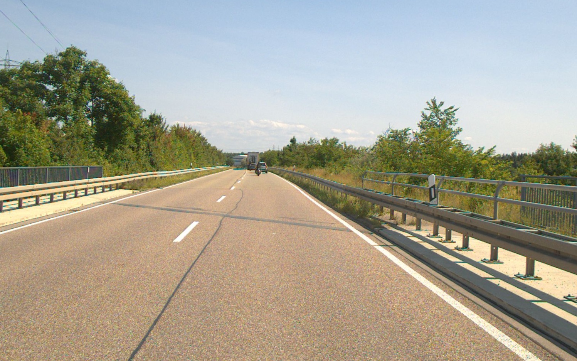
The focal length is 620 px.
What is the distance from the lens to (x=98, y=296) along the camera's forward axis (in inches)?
282

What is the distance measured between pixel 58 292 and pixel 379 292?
3834 mm

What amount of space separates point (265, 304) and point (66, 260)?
414 cm

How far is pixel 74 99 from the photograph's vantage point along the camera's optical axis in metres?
37.8

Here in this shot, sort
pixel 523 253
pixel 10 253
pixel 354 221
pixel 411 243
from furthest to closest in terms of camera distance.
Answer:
1. pixel 354 221
2. pixel 411 243
3. pixel 10 253
4. pixel 523 253

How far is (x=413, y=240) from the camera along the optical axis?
12.1 m

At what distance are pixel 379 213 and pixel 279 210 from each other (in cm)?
436

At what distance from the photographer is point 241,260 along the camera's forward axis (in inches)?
384

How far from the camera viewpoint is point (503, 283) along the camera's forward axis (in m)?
7.95

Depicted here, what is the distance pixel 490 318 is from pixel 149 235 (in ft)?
27.0

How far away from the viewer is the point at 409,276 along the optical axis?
865cm

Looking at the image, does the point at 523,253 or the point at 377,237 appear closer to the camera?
the point at 523,253

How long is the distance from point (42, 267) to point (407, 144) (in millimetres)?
40066

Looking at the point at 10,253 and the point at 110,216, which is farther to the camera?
the point at 110,216

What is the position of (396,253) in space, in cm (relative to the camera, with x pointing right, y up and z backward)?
(186, -120, -1075)

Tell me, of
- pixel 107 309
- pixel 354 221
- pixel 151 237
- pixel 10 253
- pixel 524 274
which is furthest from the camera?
pixel 354 221

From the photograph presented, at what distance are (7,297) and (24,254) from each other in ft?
11.2

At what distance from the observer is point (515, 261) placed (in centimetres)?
965

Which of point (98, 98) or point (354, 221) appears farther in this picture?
point (98, 98)

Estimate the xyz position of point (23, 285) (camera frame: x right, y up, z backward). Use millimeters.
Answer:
(-3229, -1221, -7580)

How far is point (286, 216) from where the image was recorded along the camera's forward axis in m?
18.4

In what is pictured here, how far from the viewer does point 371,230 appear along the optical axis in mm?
14822

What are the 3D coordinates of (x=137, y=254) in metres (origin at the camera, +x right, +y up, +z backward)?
(-2.52, -1.17, -10.37)
